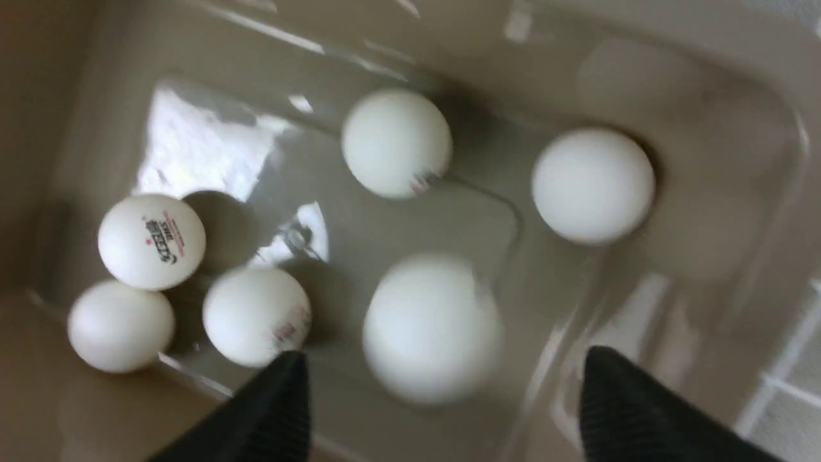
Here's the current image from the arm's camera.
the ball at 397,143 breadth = 3.9 cm
